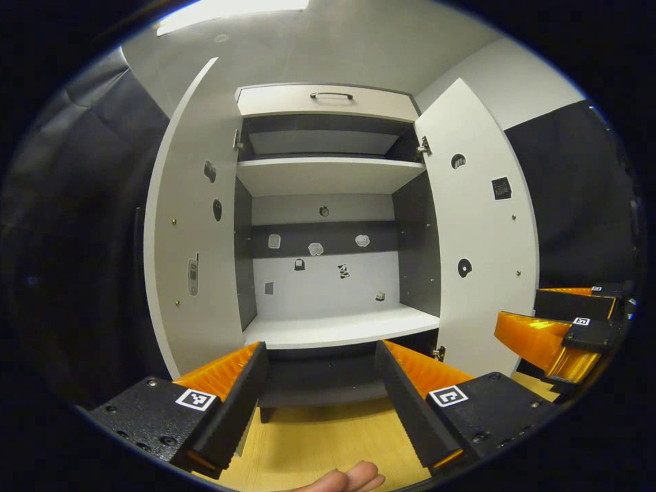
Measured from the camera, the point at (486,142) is 26.7 cm away.
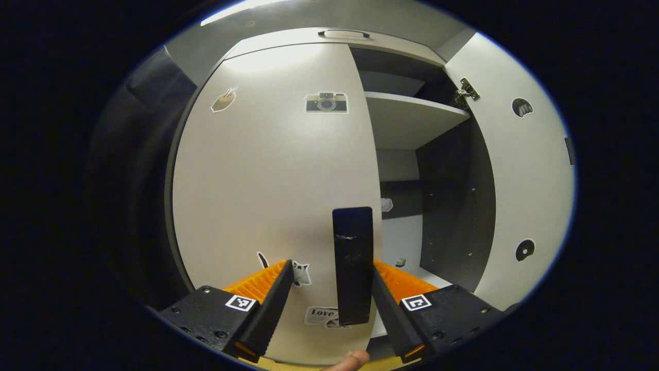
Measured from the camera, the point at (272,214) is 15.0 cm away.
